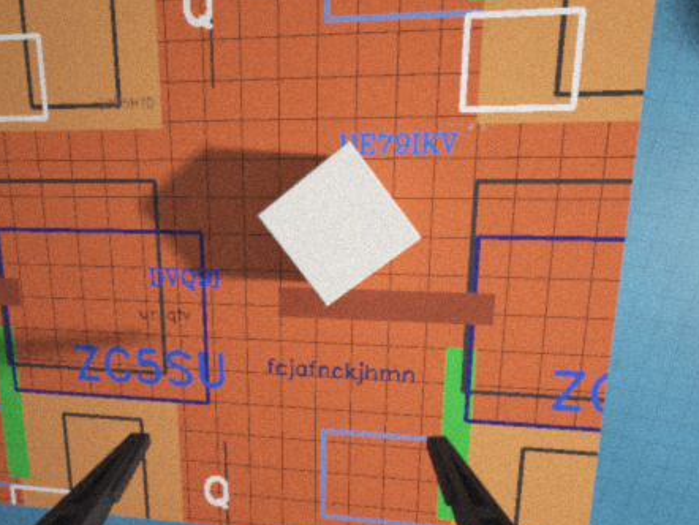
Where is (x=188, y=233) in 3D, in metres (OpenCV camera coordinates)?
(-0.093, -0.017, 0.213)

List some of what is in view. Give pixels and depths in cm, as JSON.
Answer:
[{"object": "cube", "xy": [339, 223], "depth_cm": 16.0}]

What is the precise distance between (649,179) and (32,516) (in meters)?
0.43

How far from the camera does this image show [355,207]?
0.16m

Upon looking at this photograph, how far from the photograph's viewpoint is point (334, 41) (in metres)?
0.20

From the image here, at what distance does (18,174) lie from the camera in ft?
0.70

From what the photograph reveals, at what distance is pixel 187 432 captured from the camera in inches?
9.10

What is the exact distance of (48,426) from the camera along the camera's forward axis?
236 mm

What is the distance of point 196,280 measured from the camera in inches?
8.55

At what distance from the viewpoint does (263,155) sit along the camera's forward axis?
0.20 meters

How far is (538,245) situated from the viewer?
0.21 metres

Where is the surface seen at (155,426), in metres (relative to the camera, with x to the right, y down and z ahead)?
(-0.123, 0.103, 0.232)
